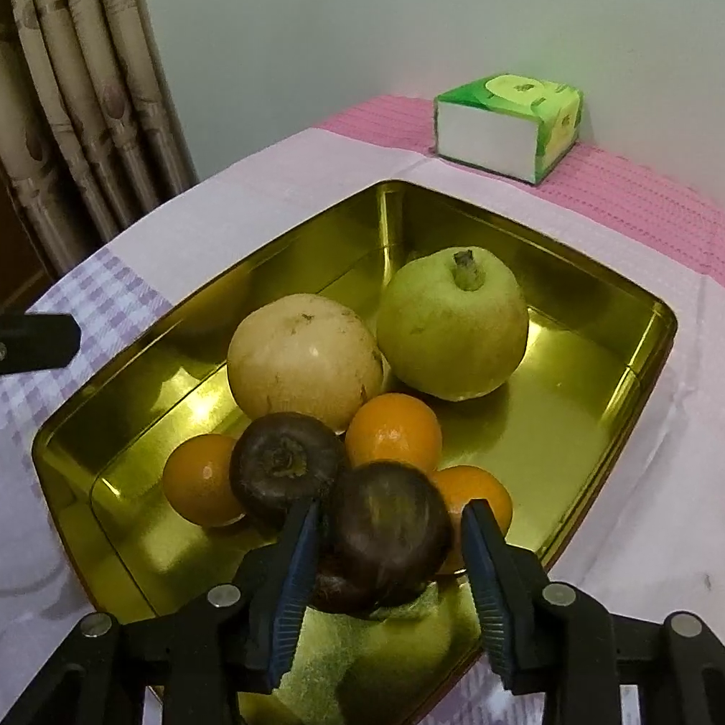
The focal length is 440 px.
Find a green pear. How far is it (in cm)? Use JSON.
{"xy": [454, 324], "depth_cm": 15.4}
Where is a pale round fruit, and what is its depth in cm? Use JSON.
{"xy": [304, 360], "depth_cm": 15.8}
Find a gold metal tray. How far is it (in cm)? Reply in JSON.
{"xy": [601, 407], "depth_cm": 19.0}
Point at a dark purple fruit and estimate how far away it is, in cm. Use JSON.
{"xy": [389, 518], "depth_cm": 10.8}
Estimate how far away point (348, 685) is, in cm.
13.2
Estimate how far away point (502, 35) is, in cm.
32.4
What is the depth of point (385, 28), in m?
0.390
